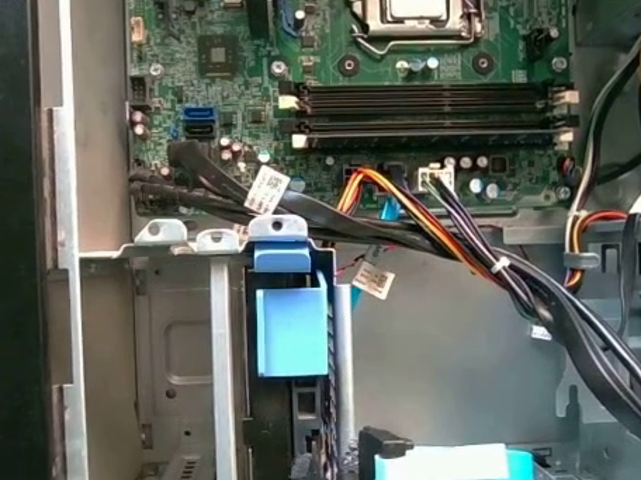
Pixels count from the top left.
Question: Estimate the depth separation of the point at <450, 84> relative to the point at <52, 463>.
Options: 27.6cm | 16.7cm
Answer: 16.7cm

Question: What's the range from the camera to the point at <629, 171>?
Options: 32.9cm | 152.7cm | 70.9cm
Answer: 32.9cm

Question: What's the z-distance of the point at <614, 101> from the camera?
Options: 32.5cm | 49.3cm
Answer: 32.5cm

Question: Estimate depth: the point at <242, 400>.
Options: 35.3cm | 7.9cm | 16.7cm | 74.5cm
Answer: 16.7cm

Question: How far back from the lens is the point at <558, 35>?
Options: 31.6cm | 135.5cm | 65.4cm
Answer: 31.6cm

